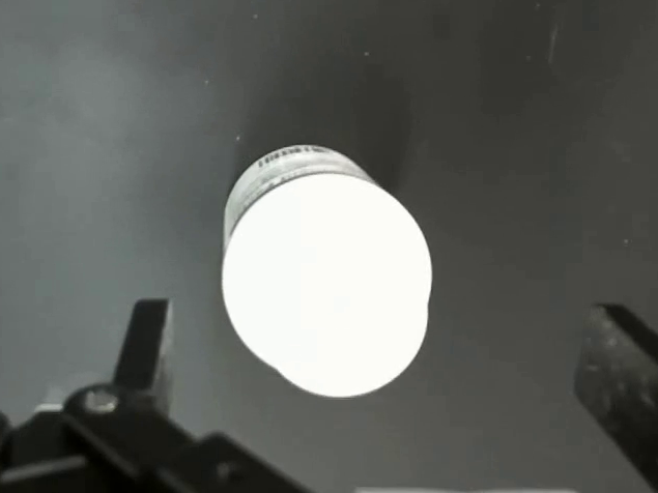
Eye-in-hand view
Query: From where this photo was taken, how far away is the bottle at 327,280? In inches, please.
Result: 7.4 inches
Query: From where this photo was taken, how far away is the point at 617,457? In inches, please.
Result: 12.3 inches
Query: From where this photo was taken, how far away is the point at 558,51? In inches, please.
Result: 10.5 inches
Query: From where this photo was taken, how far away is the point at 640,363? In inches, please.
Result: 5.7 inches
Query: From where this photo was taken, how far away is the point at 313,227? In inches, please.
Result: 7.4 inches
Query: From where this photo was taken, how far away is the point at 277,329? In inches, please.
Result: 7.3 inches
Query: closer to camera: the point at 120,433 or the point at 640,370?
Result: the point at 120,433
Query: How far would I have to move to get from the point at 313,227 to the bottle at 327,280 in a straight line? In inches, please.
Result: 0.5 inches
